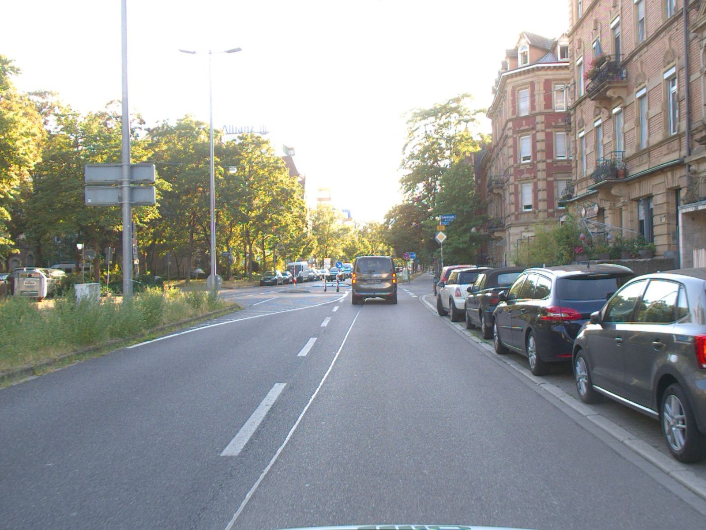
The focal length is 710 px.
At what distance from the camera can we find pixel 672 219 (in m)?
24.4

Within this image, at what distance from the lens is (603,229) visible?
3273 cm

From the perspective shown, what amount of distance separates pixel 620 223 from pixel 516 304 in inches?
805

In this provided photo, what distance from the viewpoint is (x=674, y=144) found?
2359 cm

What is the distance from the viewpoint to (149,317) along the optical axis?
15957 millimetres

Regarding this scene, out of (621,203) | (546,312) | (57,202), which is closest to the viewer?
(546,312)

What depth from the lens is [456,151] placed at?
74.1 metres

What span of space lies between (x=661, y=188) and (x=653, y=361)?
68.9ft

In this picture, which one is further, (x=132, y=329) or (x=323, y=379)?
(x=132, y=329)

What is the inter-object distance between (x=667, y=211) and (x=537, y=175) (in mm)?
29861

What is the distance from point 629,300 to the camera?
23.3 ft

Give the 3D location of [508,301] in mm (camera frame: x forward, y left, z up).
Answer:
(12157, -2673, -601)

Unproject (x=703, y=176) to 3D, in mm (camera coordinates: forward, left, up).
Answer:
(21610, -10803, 2613)

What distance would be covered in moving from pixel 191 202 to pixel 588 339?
63332 millimetres

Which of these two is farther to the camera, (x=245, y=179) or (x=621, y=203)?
(x=245, y=179)

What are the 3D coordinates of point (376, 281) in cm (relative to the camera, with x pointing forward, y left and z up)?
(2819, -94, -62)

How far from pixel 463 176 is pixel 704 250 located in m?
49.2

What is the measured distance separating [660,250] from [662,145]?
11.6 ft

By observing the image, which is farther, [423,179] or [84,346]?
[423,179]

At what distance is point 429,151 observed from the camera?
7424cm

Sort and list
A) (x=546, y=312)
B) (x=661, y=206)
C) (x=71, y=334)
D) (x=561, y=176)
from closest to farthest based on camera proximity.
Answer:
(x=546, y=312) < (x=71, y=334) < (x=661, y=206) < (x=561, y=176)

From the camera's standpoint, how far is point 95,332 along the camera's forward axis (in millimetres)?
12650

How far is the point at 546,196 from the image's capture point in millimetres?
53626
